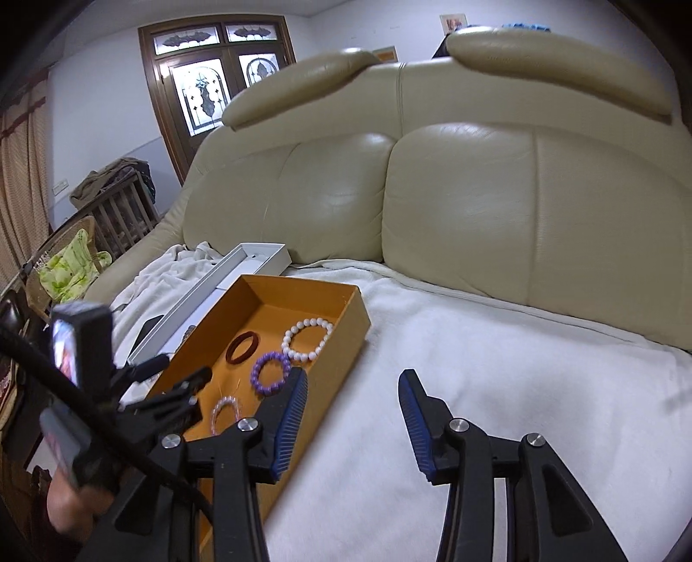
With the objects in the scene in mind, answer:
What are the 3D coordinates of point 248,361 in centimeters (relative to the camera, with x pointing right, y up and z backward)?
(-13.1, -7.3, -31.6)

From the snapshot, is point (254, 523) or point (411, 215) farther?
point (411, 215)

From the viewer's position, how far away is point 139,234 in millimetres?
1477

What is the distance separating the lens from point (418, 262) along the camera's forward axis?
378mm

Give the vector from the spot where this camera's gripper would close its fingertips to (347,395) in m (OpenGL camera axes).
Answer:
(-0.004, -0.056, -0.128)

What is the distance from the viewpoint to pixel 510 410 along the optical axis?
0.201m

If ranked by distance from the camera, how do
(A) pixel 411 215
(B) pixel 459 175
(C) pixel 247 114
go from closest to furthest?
(B) pixel 459 175 < (A) pixel 411 215 < (C) pixel 247 114

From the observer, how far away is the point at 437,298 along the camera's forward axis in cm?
34.4

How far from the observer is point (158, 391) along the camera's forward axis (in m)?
0.258

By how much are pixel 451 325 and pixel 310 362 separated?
17.1cm

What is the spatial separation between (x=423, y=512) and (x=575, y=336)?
26.7cm

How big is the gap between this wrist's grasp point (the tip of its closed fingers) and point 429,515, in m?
0.143

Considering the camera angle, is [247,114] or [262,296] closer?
[262,296]

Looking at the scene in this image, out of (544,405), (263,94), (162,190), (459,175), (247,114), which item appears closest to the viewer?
(544,405)

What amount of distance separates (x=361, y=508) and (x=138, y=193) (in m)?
2.222

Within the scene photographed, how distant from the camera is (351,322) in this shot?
264 millimetres

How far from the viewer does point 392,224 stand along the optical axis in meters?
0.402

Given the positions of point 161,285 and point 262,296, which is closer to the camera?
point 262,296

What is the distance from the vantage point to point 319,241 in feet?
1.531

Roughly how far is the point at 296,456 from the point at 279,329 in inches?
6.97

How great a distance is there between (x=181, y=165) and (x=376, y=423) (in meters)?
3.065

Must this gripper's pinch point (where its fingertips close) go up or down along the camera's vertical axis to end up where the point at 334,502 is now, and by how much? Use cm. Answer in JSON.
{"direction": "down", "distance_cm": 13.0}

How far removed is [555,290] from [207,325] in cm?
45.4

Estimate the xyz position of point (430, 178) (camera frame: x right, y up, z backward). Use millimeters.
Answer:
(118, 186, -349)

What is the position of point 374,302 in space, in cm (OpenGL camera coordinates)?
(3.2, 0.2, -36.1)

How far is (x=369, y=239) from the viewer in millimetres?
443

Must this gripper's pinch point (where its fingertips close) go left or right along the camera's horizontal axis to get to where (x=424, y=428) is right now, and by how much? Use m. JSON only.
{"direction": "right", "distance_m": 0.023}
